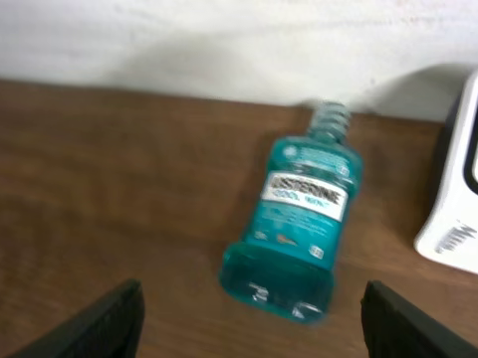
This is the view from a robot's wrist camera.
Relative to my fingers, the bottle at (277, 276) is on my right.
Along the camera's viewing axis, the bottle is 208 millimeters out.
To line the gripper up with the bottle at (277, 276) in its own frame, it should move 16 millimeters right and 74 millimeters down.
